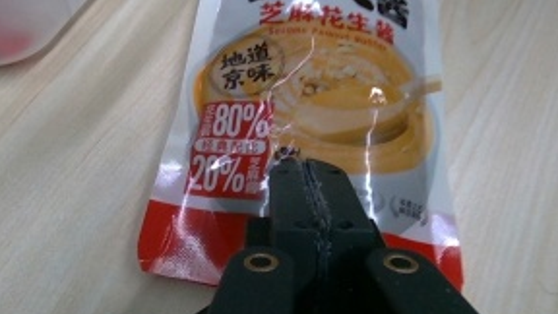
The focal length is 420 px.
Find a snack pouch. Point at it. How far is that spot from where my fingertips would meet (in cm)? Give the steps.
Where the fingertips would meet: at (303, 196), depth ≈ 11.4 cm
Snack pouch: at (310, 84), depth ≈ 12.7 cm
Forward = object depth - fingertip depth = 12.7 - 11.4 = 1.3 cm
Right of the fingertips ≈ 0.4 cm
Down from the fingertips ≈ -3.3 cm
Distance = √(forward² + right² + down²) = √(1.3² + 0.4² + (-3.3)²) = 3.6 cm
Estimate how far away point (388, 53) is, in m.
0.136
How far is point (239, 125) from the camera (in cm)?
12.4
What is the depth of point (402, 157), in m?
0.128
